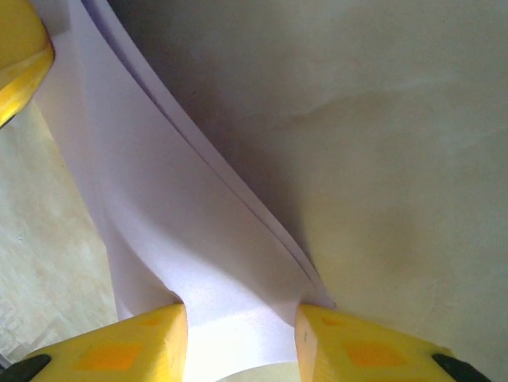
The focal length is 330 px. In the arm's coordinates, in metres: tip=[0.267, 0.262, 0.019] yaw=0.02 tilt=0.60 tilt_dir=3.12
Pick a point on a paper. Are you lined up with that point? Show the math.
Paper: at (190, 238)
Going straight down, the gripper lands at: (254, 307)
Error right in the picture ≈ -0.021 m
Error up in the picture ≈ 0.017 m
Picture right, in the arm's axes = (cos(yaw), sin(yaw)) = (cos(0.02), sin(0.02)) = (1.000, 0.020)
Picture up, in the arm's axes = (-sin(yaw), cos(yaw)) = (-0.020, 1.000)
Move = error right × picture right + error up × picture up = -0.021 × (1.000, 0.020) + 0.017 × (-0.020, 1.000) = (-0.021, 0.017) m
Target = tip + move = (0.267, 0.262) + (-0.021, 0.017) = (0.246, 0.279) m
Distance to move = √((-0.021)² + 0.017²) = 0.027 m
Lined up (within 0.02 m)? 0.027 ≥ 0.02, so no
